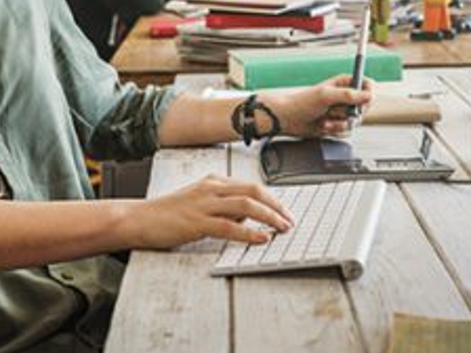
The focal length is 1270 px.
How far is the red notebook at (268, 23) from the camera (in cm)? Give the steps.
Edge pixels: (205, 21), (327, 24)
Actual size ≈ 24.8 cm
Size in the image = √((327 - 205)² + (24 - 21)²) = 122 px
Depth = focal length × actual size / size in the image = 1270 × 24.8 / 122 = 258.2 cm
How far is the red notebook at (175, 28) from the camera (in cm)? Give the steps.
Edge pixels: (147, 27), (203, 23)
Actual size ≈ 12.7 cm
Size in the image = √((203 - 147)² + (27 - 23)²) = 56 px
Depth = focal length × actual size / size in the image = 1270 × 12.7 / 56 = 288.0 cm
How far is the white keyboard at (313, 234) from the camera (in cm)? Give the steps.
Edge pixels: (211, 274), (386, 183)
Actual size ≈ 18.5 cm
Size in the image = √((386 - 211)² + (274 - 183)²) = 197 px
Depth = focal length × actual size / size in the image = 1270 × 18.5 / 197 = 119.3 cm
